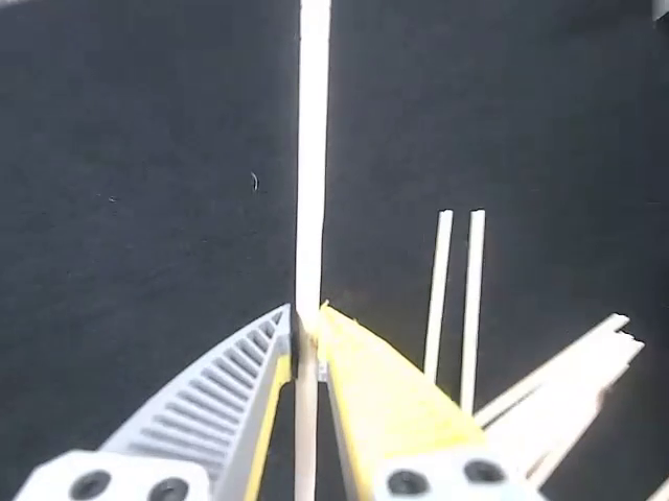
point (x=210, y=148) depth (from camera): 30.4 cm
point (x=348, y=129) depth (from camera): 32.3 cm
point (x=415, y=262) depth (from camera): 31.8 cm
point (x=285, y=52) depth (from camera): 32.2 cm
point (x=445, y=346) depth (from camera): 31.3 cm
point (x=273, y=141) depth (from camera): 31.2 cm
